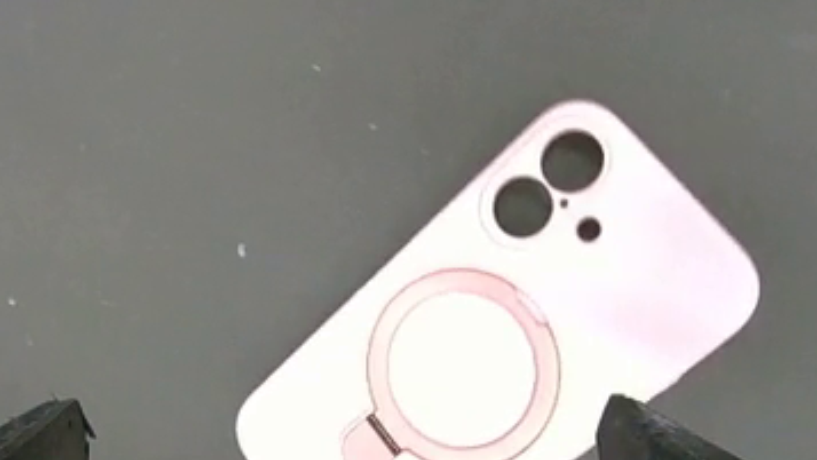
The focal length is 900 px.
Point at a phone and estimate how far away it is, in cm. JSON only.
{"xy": [573, 280], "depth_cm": 24.2}
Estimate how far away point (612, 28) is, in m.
0.240
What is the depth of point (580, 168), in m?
0.242
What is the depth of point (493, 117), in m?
0.256
